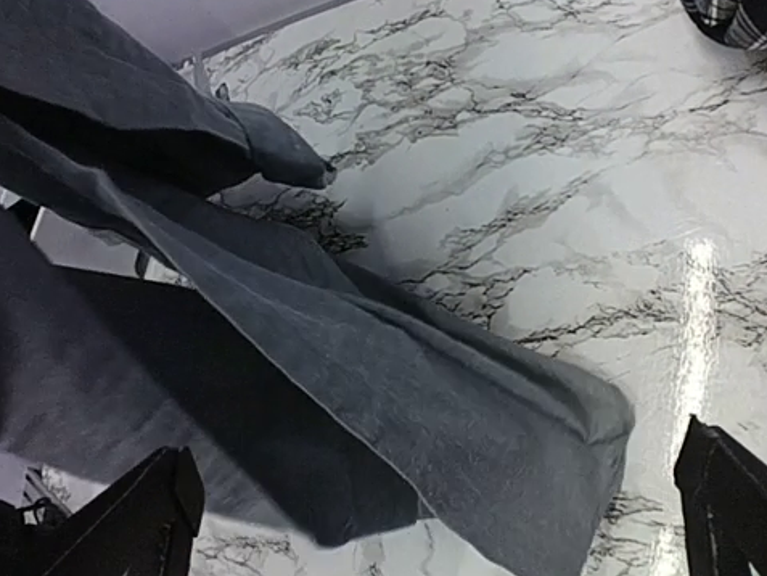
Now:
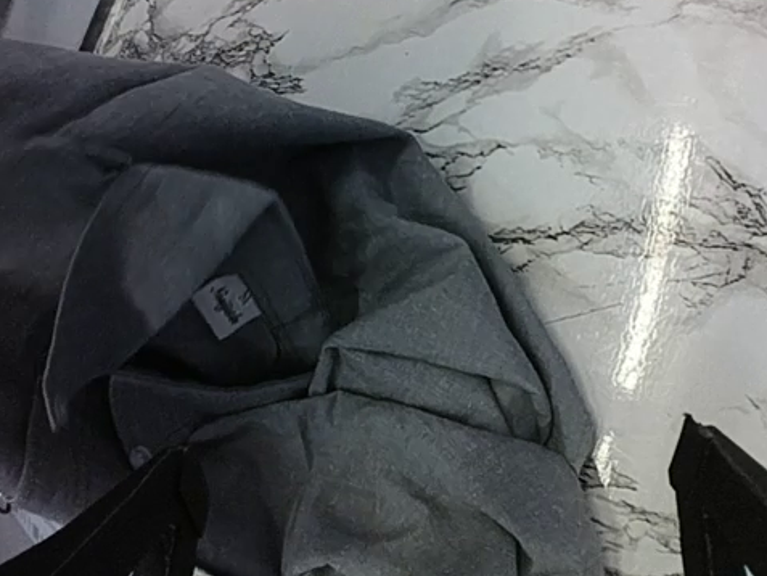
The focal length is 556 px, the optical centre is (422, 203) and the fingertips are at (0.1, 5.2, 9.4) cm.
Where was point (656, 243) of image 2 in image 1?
[649, 323]
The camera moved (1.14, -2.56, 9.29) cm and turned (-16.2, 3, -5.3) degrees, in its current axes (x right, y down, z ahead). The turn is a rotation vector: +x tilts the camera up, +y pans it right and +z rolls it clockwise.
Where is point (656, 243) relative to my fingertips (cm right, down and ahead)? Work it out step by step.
Same point in image 1: (649, 323)
Lens distortion: too large to triangulate
Depth ~ 24.2 cm
Right of the camera ~ 10.9 cm
Down from the camera ~ 1.9 cm
Offset = (right, down, depth) - fingertips = (10.9, 1.9, 24.2) - (0.1, 5.2, 9.4) = (10.8, -3.3, 14.8) cm
Would the fingertips close on that exact spot? no
